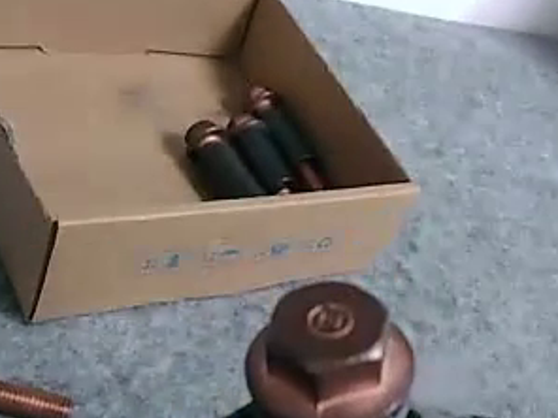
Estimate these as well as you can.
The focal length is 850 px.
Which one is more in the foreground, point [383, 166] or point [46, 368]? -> Point [46, 368]
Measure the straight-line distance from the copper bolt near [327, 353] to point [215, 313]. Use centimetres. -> 22.0 cm
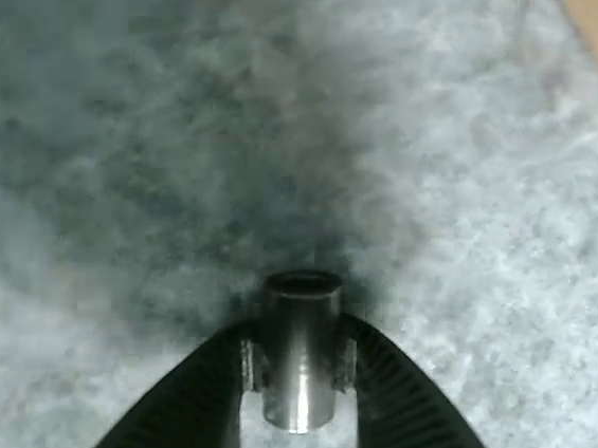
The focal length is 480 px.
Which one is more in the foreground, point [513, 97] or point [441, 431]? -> Point [441, 431]
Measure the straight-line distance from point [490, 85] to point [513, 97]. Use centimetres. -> 0.8 cm
